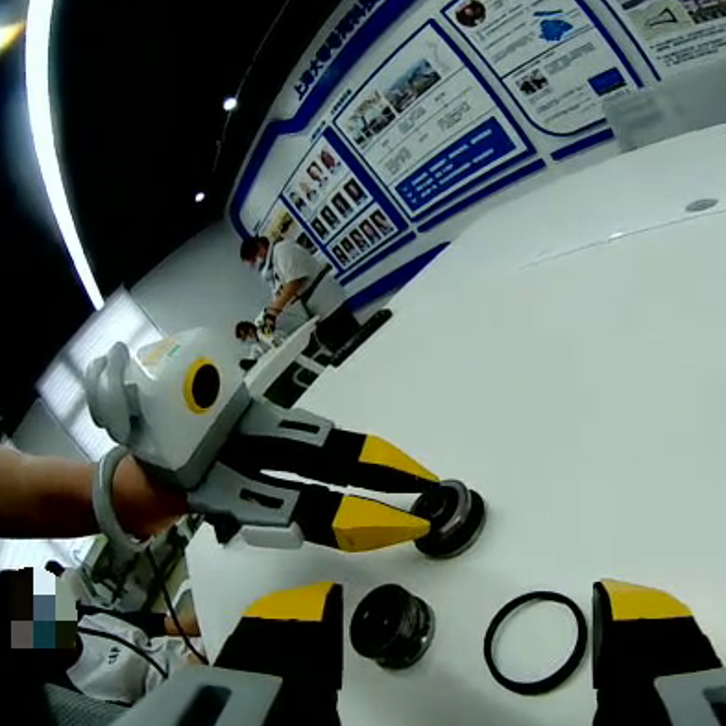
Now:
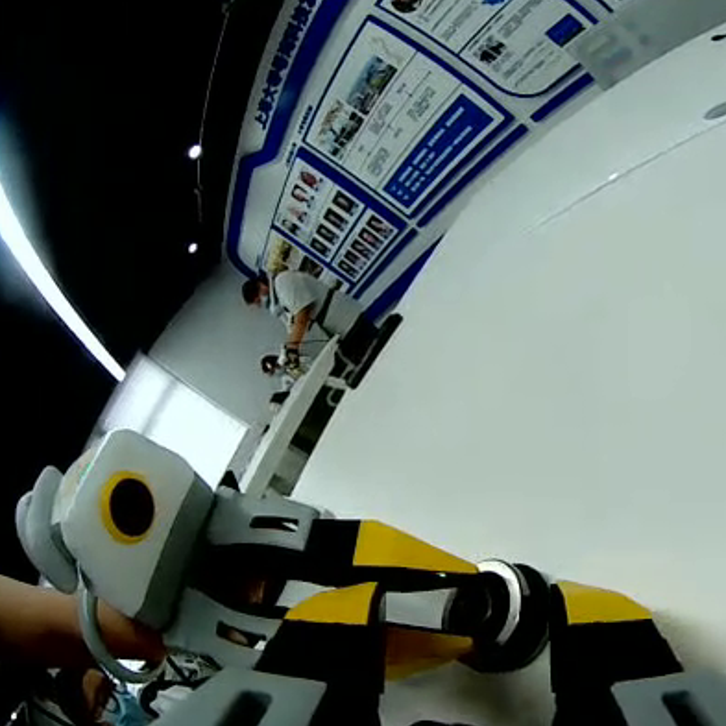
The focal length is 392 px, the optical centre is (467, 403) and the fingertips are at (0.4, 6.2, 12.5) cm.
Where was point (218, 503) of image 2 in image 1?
[253, 405]
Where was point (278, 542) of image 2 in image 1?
[301, 438]
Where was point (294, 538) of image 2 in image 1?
[315, 438]
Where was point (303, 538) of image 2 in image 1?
[322, 439]
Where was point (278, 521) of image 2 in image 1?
[302, 425]
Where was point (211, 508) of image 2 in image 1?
[247, 408]
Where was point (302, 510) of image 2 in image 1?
[322, 421]
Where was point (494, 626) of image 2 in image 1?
[442, 519]
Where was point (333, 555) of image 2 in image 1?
[343, 454]
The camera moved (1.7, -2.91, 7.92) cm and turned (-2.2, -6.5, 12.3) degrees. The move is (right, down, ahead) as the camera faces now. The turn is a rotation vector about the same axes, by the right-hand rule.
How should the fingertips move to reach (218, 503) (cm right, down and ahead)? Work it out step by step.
Same point in image 1: (253, 405)
Lens distortion: too large to triangulate
Depth ≈ 15.2 cm
Right of the camera ≈ -11.6 cm
Down from the camera ≈ 4.7 cm
Offset = (right, down, depth) - fingertips = (-11.6, 4.7, 15.2) - (0.4, 6.2, 12.5) = (-12.0, -1.5, 2.7) cm
Between the fingers? no
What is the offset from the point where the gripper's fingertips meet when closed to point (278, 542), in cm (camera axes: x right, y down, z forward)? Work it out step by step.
Same point in image 1: (301, 438)
Lens distortion: too large to triangulate
Depth ≈ 13.7 cm
Right of the camera ≈ -7.6 cm
Down from the camera ≈ 5.6 cm
Offset = (right, down, depth) - fingertips = (-7.6, 5.6, 13.7) - (0.4, 6.2, 12.5) = (-8.0, -0.6, 1.2) cm
Between the fingers? no
